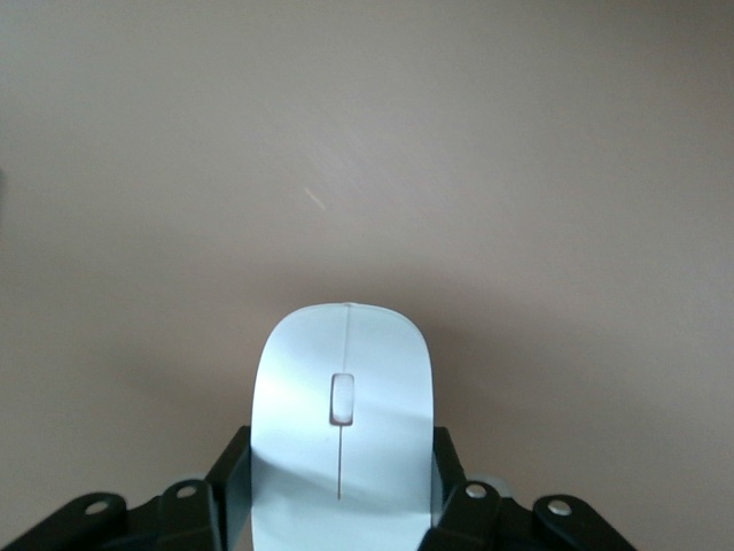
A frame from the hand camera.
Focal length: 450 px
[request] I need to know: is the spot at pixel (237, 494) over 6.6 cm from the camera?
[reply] Yes
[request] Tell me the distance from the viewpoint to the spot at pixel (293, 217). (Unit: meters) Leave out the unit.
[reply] 0.29
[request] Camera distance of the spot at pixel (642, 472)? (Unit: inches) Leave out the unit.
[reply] 12
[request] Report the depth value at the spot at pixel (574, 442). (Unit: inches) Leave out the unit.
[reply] 12
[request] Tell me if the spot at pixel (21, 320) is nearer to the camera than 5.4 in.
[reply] No
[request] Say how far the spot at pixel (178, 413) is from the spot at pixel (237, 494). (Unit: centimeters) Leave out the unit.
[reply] 20
